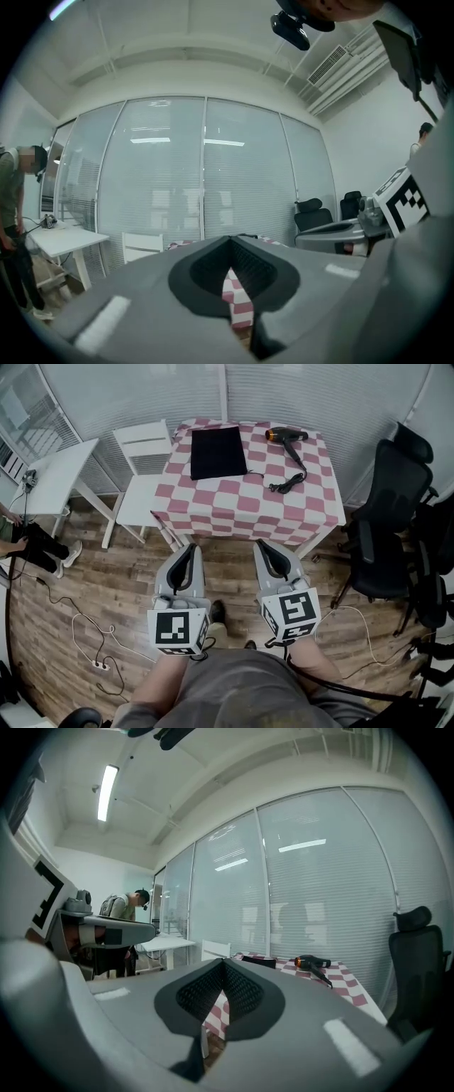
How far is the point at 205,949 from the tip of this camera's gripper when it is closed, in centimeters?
106.8

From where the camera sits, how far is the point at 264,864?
91.2 cm

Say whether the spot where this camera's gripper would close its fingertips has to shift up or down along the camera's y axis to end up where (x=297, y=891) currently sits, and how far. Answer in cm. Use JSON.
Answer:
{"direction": "up", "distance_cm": 18.0}

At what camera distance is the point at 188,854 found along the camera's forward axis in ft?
5.639

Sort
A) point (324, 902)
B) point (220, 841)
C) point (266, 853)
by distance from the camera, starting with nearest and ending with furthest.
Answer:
point (324, 902) < point (266, 853) < point (220, 841)

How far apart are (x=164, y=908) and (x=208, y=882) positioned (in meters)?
1.329

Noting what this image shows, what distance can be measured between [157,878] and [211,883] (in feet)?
7.858

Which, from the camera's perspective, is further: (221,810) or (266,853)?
(221,810)

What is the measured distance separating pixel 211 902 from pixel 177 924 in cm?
82.2

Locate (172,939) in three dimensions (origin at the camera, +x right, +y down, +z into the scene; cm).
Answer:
(-77.1, 44.1, 138.9)

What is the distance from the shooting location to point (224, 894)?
1153 mm

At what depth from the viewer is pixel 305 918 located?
693 mm

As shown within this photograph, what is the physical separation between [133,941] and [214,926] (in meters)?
1.096

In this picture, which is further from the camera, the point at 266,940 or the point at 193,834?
the point at 193,834

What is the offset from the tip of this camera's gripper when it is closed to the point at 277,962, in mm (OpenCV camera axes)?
(362, 327, 552)

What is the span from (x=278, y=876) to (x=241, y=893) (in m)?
0.376

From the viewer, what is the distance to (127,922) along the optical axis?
0.348ft

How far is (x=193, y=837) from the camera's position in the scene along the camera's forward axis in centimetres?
169.9

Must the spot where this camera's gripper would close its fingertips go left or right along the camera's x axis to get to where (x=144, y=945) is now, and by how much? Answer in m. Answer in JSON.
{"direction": "left", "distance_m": 0.840}

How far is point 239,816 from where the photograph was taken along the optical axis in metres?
1.138

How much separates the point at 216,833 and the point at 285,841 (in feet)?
3.201

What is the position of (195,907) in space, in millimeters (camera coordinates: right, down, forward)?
(-412, 0, 1418)

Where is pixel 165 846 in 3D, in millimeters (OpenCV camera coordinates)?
(-1723, -1746, 2550)

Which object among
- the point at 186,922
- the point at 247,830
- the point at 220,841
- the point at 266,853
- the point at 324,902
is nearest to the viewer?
the point at 324,902

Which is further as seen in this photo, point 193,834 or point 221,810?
point 193,834

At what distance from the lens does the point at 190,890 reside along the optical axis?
1.528 m

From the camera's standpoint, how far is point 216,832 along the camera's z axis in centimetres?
136.2
